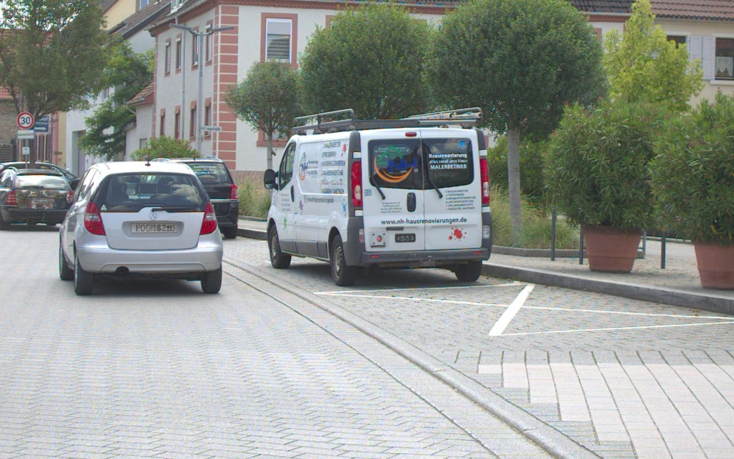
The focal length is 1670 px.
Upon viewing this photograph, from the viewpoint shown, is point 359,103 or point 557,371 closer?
point 557,371

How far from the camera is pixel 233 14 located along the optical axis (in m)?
56.5

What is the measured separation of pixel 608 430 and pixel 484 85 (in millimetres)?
17779

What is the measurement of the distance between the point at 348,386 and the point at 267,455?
313 centimetres

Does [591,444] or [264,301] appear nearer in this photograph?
[591,444]

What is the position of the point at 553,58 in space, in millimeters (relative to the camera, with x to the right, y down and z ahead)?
(2965, -2693, 26541)

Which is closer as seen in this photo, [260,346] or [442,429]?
[442,429]

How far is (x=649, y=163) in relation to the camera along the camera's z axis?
68.3ft

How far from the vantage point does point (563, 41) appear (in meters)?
26.6

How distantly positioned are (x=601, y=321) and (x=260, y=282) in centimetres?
720

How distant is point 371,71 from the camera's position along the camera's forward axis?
33.3m

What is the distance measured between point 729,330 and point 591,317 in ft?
5.96

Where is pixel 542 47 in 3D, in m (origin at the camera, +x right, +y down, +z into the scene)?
(2.79, -2.89, 26.67)

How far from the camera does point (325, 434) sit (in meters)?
10.1

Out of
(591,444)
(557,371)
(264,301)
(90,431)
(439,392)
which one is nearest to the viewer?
(591,444)

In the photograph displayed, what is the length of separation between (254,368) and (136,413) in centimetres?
267

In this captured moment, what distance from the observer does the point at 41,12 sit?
56192mm

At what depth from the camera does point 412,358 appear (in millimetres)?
14065

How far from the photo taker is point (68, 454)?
30.8 ft

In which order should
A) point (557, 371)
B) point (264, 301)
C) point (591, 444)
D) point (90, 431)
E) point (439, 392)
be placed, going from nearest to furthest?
point (591, 444)
point (90, 431)
point (439, 392)
point (557, 371)
point (264, 301)

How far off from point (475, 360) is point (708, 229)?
526cm

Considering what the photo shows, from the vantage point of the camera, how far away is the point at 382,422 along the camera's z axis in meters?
10.6

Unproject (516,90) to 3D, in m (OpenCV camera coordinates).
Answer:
(2.39, -2.21, 26.75)
